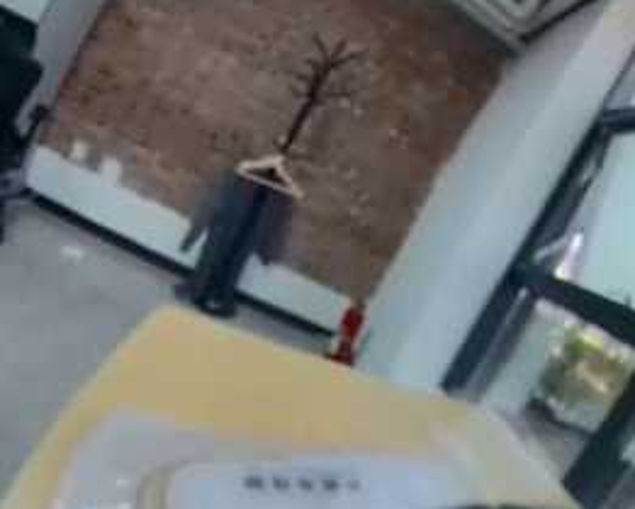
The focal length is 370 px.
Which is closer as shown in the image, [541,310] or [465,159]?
[541,310]

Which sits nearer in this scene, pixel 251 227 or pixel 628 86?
pixel 628 86

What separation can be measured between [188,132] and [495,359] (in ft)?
7.597

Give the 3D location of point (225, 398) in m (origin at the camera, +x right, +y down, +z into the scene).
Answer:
(-0.105, 0.146, 0.398)

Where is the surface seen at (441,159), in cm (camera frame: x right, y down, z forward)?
(80.9, -68.3, 247.4)

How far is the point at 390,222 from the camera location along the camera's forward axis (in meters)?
2.554

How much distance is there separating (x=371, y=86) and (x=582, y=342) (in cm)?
208.1

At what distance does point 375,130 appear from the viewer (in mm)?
2475

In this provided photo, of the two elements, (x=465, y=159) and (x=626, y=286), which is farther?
(x=465, y=159)

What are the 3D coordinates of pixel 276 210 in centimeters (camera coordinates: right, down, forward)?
(-25.7, -26.9, 244.6)

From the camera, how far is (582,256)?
4.035 feet

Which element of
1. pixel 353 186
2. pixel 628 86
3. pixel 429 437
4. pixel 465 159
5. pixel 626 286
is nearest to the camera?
pixel 429 437

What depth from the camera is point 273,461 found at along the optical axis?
1.008 ft

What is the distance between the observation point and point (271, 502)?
24.5cm

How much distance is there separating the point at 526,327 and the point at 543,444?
1.824 feet

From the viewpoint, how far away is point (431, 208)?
7.405 feet

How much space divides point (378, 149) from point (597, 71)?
1444 mm

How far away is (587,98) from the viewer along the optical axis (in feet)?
4.342

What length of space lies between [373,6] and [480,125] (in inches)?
43.20

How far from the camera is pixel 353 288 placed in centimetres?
263.5

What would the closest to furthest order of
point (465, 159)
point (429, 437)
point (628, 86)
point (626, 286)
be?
point (429, 437)
point (626, 286)
point (628, 86)
point (465, 159)

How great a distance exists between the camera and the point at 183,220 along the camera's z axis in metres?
2.631

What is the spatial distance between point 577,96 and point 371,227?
1.548 meters
